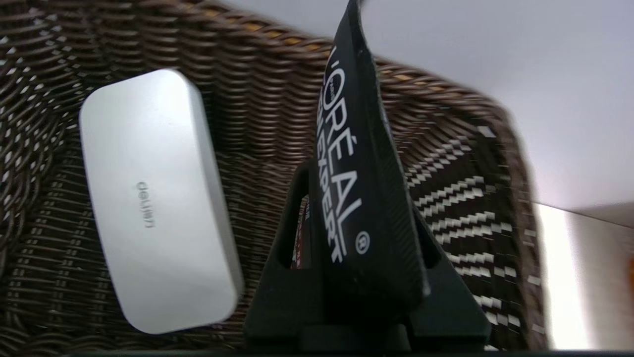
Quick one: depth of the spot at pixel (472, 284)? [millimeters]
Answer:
177 millimeters
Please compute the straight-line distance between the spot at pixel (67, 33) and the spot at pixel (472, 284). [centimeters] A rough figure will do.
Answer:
26 centimeters
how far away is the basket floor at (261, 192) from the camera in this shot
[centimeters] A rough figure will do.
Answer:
23 centimeters
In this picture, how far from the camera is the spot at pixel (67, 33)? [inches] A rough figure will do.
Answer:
7 inches
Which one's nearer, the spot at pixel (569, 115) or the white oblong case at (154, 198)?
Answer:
The white oblong case at (154, 198)
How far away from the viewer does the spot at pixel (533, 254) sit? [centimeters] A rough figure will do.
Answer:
16 centimeters
